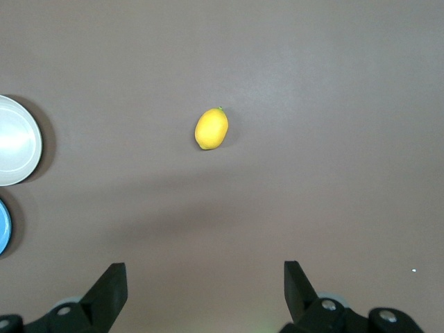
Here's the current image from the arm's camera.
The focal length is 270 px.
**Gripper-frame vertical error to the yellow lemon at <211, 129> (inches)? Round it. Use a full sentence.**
To line the gripper up with the yellow lemon at <211, 129> in its own frame, it must move 4 inches up.

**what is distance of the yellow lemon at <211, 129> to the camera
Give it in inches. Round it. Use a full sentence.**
The distance from the camera to the yellow lemon at <211, 129> is 21 inches.

